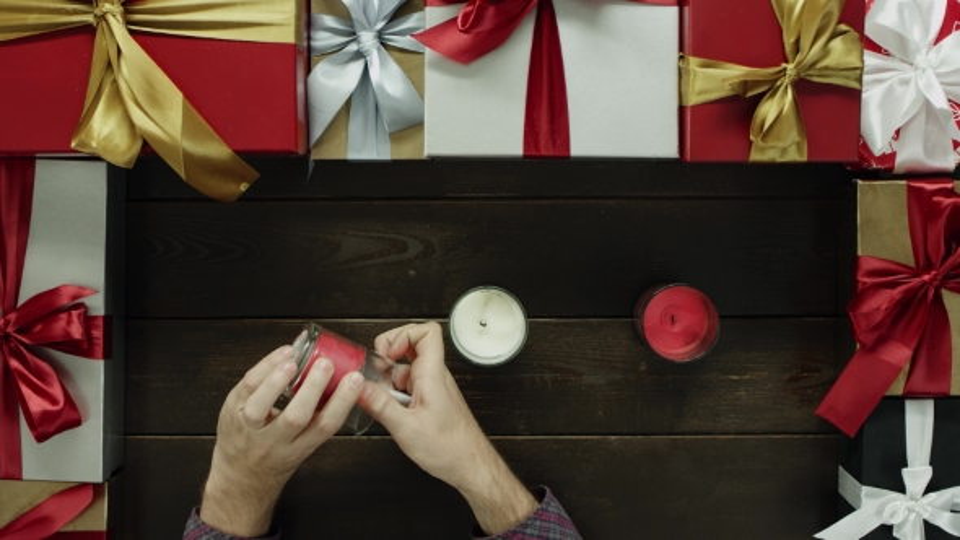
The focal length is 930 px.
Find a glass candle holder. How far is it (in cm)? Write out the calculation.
Location: (342, 366)
Opposite edges: (296, 335), (407, 404)
Span in pixels = √((407 - 296)² + (404 - 335)²) = 131 px
Actual span ≈ 9.7 cm
Distance from the camera = focal length × actual span / span in pixels = 930 × 9.7 / 131 = 68.9 cm
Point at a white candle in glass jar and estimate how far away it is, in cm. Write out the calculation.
Location: (488, 326)
Opposite edges: (472, 290), (503, 361)
Span in pixels = √((503 - 472)² + (361 - 290)²) = 77 px
Actual span ≈ 6.9 cm
Distance from the camera = focal length × actual span / span in pixels = 930 × 6.9 / 77 = 83.3 cm
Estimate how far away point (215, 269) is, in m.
0.88
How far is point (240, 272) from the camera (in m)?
0.88
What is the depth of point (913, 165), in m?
0.79
